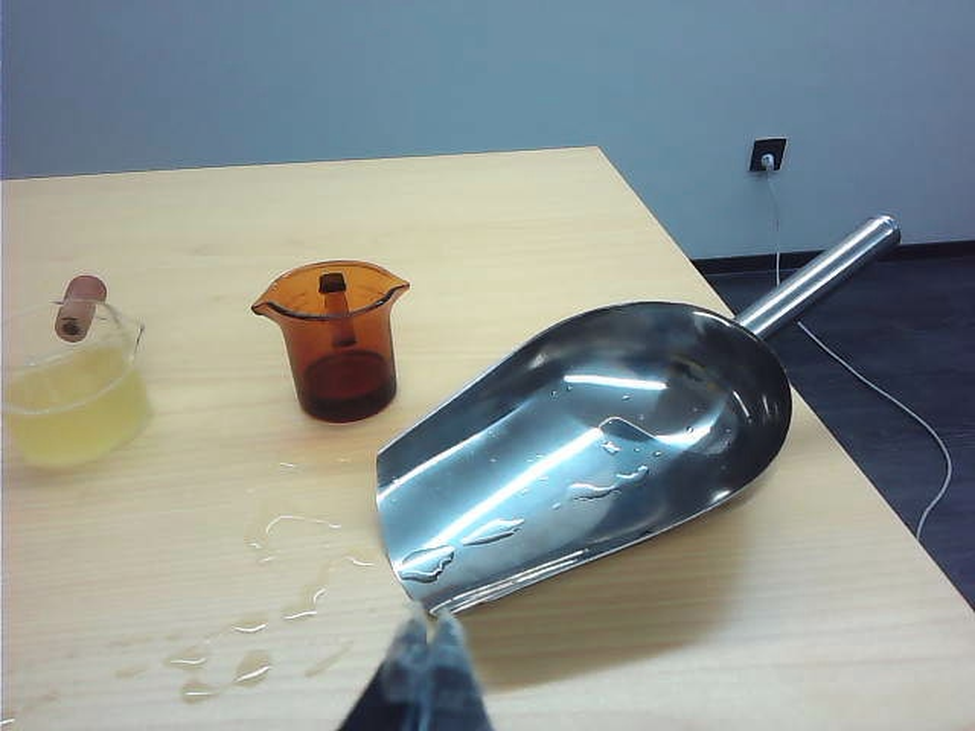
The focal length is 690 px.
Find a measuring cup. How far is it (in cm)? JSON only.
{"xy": [343, 361], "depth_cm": 31.9}
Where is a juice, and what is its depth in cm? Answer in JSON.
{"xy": [76, 404], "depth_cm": 30.6}
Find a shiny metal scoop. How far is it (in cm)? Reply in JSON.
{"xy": [634, 414], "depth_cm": 30.6}
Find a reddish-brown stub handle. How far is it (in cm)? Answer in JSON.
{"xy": [86, 290], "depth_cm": 36.3}
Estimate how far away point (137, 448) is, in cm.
32.5
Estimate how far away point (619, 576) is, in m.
0.262
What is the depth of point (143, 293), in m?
0.452
